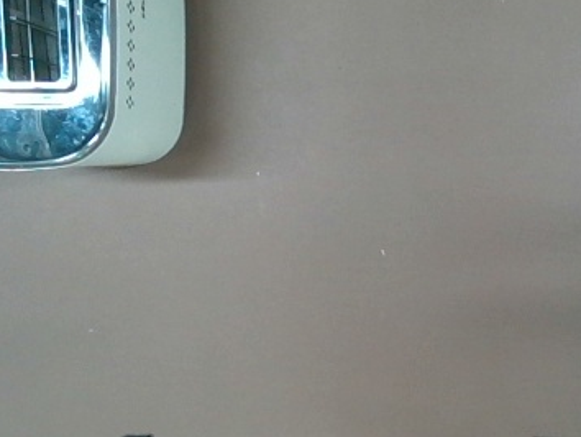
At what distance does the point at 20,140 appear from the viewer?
461 mm

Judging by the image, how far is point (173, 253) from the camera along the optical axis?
2.066ft

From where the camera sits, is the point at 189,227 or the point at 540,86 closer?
the point at 540,86

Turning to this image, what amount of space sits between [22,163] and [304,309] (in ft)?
0.906

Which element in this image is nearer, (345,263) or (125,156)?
(125,156)

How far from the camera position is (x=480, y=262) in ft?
1.924

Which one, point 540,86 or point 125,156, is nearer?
point 125,156

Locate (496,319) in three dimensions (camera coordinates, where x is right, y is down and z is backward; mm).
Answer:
(197, 97, -588)

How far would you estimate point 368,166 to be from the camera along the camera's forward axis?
1.953ft

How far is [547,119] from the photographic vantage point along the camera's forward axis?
56.7 cm

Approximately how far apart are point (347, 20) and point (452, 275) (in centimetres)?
25.6

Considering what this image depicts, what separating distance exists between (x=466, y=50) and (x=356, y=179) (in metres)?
0.157

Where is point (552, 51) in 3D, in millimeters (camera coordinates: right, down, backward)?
(241, -154, -562)

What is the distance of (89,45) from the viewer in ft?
1.477

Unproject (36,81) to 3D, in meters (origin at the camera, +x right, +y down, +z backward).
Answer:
(-0.176, -0.096, -0.478)

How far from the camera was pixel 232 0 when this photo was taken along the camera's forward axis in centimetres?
60.2

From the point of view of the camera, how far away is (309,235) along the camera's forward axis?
1.997 feet

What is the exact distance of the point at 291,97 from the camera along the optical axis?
601mm

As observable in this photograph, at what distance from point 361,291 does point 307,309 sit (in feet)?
0.181

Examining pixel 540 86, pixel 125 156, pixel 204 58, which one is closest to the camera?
pixel 125 156

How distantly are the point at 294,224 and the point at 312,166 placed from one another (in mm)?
57

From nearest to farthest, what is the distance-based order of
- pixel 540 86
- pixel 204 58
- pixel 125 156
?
pixel 125 156 < pixel 540 86 < pixel 204 58

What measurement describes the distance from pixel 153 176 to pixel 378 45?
0.802 feet
